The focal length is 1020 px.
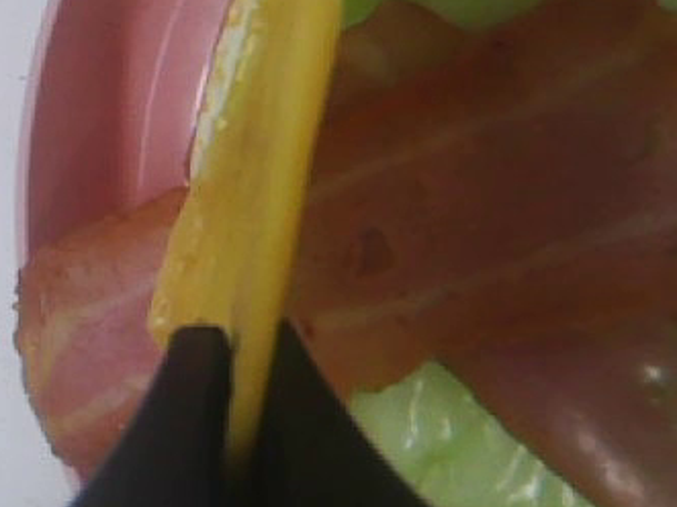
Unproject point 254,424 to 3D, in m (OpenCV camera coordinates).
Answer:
(-0.008, 0.016, 0.097)

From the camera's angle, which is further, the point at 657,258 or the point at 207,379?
the point at 657,258

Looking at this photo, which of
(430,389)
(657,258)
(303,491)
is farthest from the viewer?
(430,389)

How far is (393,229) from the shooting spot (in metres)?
0.159

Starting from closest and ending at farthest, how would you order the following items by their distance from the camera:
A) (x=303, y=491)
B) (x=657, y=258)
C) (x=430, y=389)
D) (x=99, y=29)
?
1. (x=303, y=491)
2. (x=657, y=258)
3. (x=430, y=389)
4. (x=99, y=29)

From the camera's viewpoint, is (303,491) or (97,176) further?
(97,176)

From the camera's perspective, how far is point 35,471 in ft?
0.799

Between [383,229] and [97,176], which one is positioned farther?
[97,176]

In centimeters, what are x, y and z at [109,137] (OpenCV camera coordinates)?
(-4.6, -2.3, 20.2)

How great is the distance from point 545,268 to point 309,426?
0.222 feet

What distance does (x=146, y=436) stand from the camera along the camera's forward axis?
92 millimetres

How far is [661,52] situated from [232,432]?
0.085m

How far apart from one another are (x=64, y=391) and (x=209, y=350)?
0.085m

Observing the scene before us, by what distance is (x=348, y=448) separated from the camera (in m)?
0.092

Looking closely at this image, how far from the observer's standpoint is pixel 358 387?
0.538 ft

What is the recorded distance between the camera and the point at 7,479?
0.813ft

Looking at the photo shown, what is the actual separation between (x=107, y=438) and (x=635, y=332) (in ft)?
0.304

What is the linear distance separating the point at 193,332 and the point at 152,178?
0.317 ft

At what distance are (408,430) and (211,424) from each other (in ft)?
0.276

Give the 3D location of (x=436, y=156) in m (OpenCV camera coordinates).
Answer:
(0.015, -0.015, 0.158)

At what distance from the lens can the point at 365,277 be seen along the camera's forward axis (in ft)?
0.525

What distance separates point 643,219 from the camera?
0.149 metres

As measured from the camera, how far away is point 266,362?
107 millimetres
